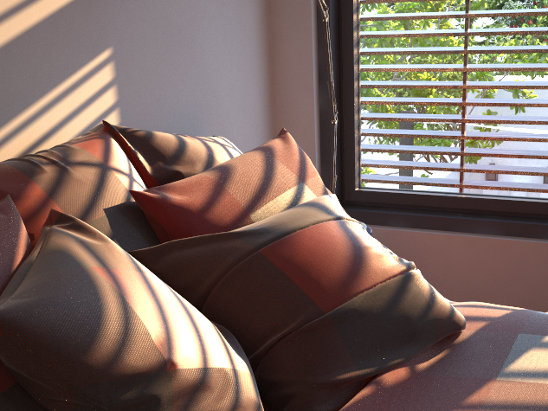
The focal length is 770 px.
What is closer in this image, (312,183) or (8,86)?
(8,86)

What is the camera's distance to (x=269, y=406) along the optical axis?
5.51 ft

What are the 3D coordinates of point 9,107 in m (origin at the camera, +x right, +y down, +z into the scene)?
(-0.70, -0.25, 2.10)

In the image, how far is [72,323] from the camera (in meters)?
1.23

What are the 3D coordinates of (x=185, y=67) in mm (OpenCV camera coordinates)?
(-313, -486, 2824)

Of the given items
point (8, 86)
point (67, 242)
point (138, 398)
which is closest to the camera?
point (138, 398)

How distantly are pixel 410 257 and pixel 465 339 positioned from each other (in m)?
1.45

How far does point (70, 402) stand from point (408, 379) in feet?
2.53

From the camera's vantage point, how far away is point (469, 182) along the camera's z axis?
10.8 feet

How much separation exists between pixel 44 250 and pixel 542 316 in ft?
4.22

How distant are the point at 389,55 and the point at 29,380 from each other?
2.47 meters

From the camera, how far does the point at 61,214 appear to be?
1.71 m

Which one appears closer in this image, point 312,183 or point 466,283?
point 312,183

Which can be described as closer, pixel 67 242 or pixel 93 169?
pixel 67 242

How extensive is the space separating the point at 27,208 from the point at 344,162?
201cm

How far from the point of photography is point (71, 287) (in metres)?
1.32

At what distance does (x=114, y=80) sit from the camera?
248 centimetres

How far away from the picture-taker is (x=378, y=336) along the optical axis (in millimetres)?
1673

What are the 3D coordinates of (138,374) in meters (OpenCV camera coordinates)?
(-0.23, 0.28, 1.27)

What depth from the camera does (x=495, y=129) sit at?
10.5 ft

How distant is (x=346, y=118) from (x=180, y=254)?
179cm

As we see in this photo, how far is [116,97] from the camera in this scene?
8.17 ft

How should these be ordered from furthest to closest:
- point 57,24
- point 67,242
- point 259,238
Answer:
point 57,24
point 259,238
point 67,242
